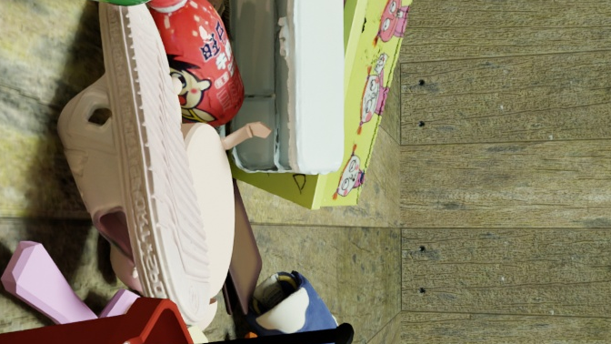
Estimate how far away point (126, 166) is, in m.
0.49
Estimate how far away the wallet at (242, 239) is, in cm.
82.9
